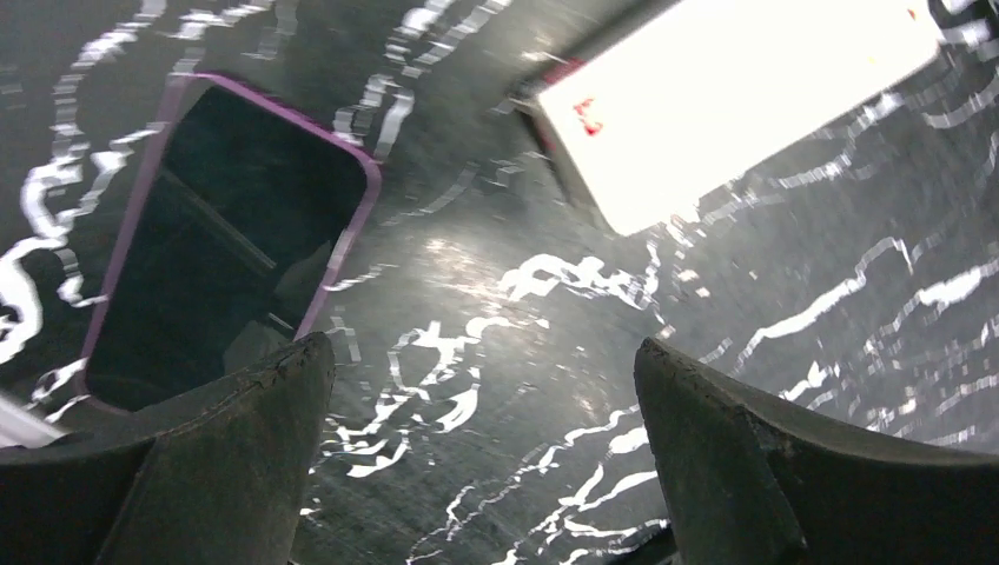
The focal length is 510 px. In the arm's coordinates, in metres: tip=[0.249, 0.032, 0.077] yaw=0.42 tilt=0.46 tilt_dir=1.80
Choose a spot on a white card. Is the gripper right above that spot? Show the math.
White card: at (730, 94)
Spot straight below the gripper: (470, 267)
Gap right in the image: about 0.077 m
Gap up in the image: about 0.067 m
Image right, in the arm's axes = (cos(yaw), sin(yaw)) = (cos(0.42), sin(0.42)) = (0.913, 0.408)
Image up, in the arm's axes = (-sin(yaw), cos(yaw)) = (-0.408, 0.913)
Move = gap right * image right + gap up * image up = 0.077 * (0.913, 0.408) + 0.067 * (-0.408, 0.913) = (0.043, 0.093) m
Target = tip + move = (0.249, 0.032) + (0.043, 0.093) = (0.292, 0.125) m
Distance to move = sqrt(0.043^2 + 0.093^2) = 0.102 m
Lined up (within 0.02 m)? 0.102 >= 0.02, so no
